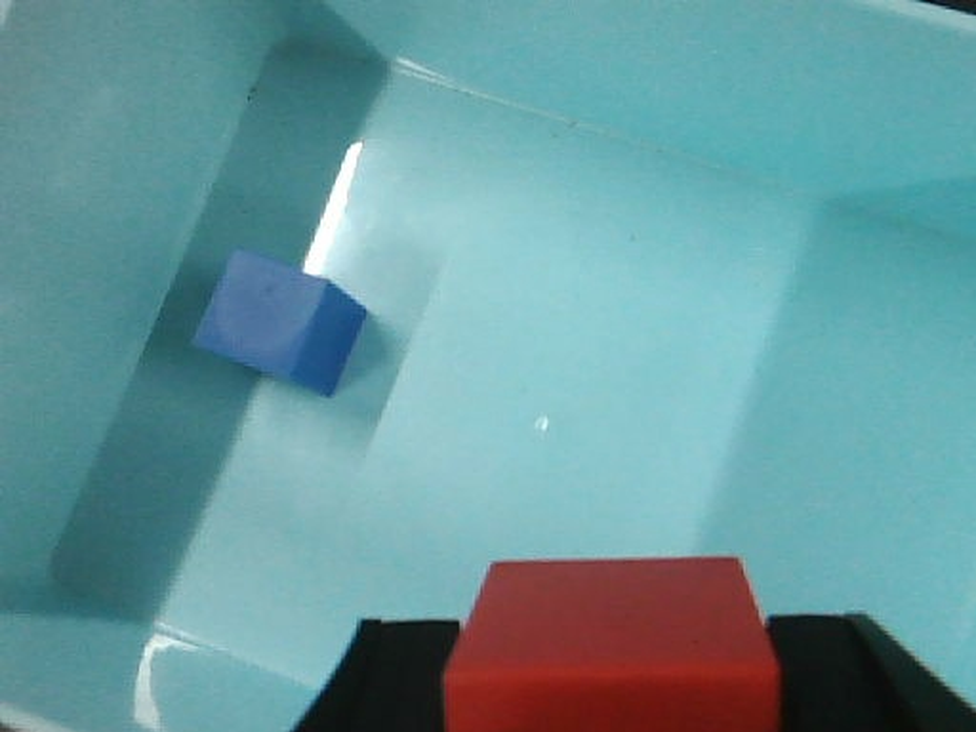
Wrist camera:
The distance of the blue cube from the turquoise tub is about 20.4 cm.
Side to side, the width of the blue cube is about 4.8 cm.
